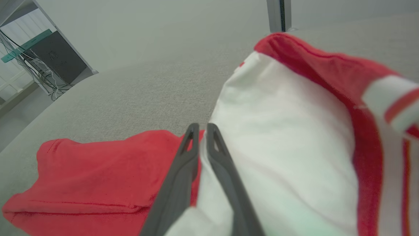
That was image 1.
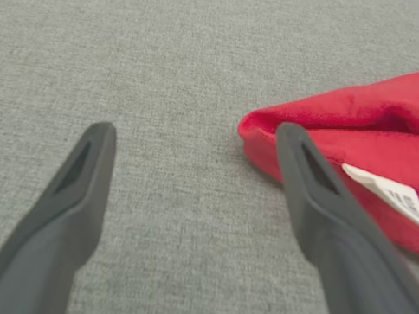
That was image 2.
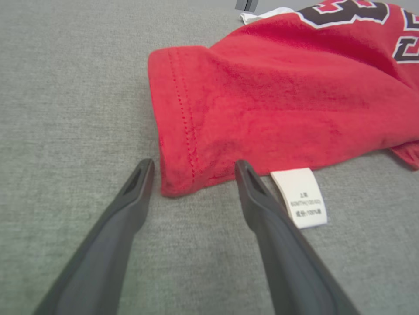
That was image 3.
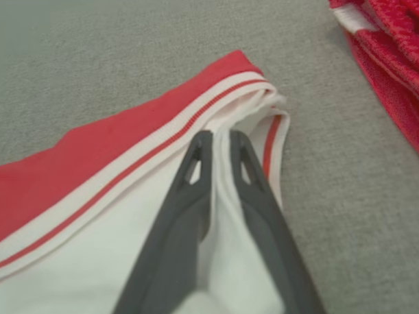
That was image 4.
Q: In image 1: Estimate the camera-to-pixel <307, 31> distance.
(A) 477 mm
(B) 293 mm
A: (B)
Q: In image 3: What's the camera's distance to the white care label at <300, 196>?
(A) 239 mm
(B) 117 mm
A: (B)
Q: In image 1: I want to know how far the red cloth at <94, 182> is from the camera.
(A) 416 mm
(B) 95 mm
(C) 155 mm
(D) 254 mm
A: (C)
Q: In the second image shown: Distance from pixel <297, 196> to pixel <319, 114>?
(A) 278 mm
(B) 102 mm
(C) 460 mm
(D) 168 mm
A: (B)
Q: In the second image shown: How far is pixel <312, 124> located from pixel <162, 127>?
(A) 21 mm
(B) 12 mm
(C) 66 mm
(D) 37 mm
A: (C)
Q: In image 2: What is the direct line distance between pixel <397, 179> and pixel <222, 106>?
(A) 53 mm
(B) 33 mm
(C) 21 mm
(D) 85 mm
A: (D)
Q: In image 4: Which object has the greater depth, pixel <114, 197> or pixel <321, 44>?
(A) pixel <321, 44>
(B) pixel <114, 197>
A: (A)
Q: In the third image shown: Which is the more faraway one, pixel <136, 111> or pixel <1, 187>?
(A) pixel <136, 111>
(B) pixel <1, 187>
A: (A)
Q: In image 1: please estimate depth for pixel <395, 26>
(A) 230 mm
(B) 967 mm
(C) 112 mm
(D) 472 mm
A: (A)
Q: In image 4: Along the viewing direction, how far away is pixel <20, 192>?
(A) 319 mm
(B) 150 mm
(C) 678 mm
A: (B)
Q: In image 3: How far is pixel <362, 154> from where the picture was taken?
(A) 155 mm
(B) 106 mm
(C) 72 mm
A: (A)
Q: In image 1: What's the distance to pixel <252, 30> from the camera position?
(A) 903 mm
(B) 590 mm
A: (B)
